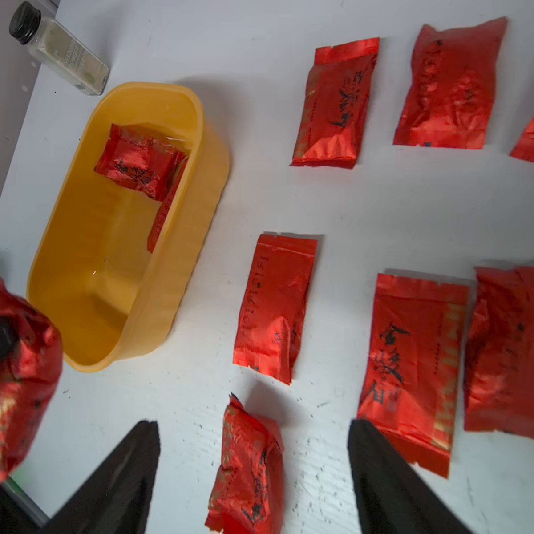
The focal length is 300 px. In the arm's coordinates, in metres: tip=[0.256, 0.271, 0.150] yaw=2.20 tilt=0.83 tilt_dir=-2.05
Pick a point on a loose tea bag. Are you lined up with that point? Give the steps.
Loose tea bag: pixel (248, 466)
Going straight down, the gripper lands at: (339, 387)
Offset right in the image ≈ -0.060 m
Offset up in the image ≈ -0.049 m
Image right, in the arm's axes = (cos(yaw), sin(yaw)) = (cos(2.20), sin(2.20)) = (-0.589, 0.808)
Image up, in the arm's axes = (-sin(yaw), cos(yaw)) = (-0.808, -0.589)
Move = offset right × image right + offset up × image up = -0.060 × (-0.589, 0.808) + (-0.049) × (-0.808, -0.589) = (0.075, -0.020) m
New position = tip + move = (0.256, 0.271) + (0.075, -0.020) = (0.331, 0.251) m
Distance to move = √(0.075² + (-0.020)²) = 0.078 m
Lined up (within 0.02 m)? 0.078 ≥ 0.02, so no
